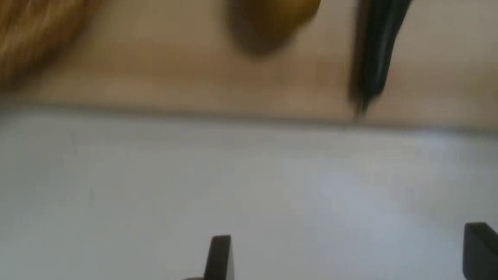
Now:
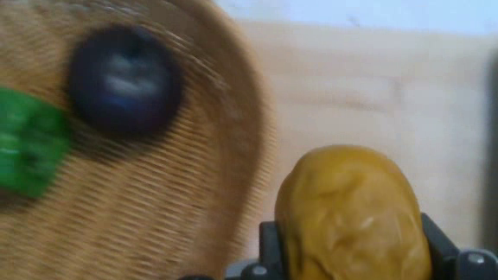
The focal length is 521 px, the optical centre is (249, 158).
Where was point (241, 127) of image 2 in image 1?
out of view
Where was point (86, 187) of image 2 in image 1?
out of view
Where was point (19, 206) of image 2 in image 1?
out of view
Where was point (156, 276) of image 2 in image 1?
out of view
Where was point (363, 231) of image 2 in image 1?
out of view
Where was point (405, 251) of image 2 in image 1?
out of view
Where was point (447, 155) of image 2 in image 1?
out of view
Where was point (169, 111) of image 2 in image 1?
out of view
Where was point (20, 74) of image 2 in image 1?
out of view
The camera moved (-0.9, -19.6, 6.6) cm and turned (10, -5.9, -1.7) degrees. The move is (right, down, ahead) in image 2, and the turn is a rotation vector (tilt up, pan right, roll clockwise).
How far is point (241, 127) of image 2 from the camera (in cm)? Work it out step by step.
In image 1: out of view, so can't triangulate
Depth by eye ≈ 35.8 cm
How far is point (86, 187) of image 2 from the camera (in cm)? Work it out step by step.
In image 1: out of view, so can't triangulate
Depth by eye ≈ 37.7 cm
